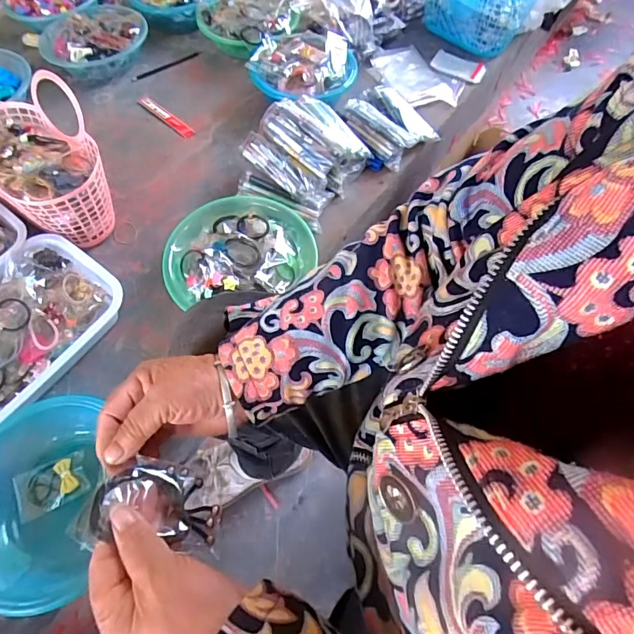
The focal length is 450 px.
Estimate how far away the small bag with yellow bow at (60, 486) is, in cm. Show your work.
Opposite edges: (15, 501), (98, 468)
True span ≈ 11.7 cm
Span in the image = sqrt((98 - 15)^2 + (501 - 468)^2) = 89 px
Depth = focal length * true span / span in the image = 450 * 11.7 / 89 = 59.2 cm
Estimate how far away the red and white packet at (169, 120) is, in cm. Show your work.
Opposite edges: (140, 98), (192, 136)
True span ≈ 14.3 cm
Span in the image = sqrt((192 - 140)^2 + (136 - 98)^2) = 64 px
Depth = focal length * true span / span in the image = 450 * 14.3 / 64 = 100.5 cm
